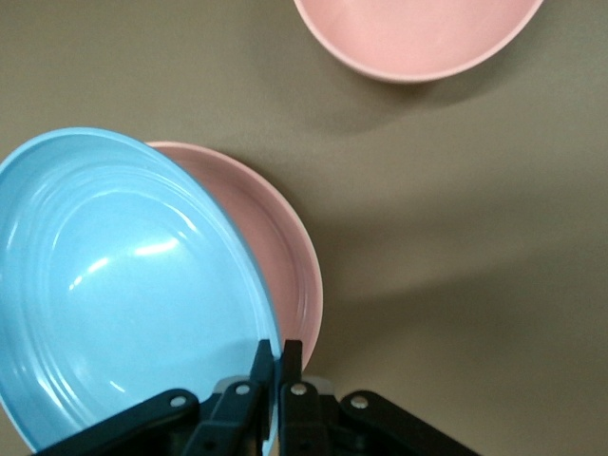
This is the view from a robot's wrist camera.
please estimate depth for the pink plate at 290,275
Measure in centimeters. The pink plate at 290,275 sits about 24.6cm away.
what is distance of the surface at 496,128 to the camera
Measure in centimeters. About 24.0cm from the camera.
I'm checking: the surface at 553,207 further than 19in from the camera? No
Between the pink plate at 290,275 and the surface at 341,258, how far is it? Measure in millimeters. About 40mm apart.
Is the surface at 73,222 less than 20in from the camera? Yes
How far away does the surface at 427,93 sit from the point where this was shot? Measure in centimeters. Looks like 24.2cm.
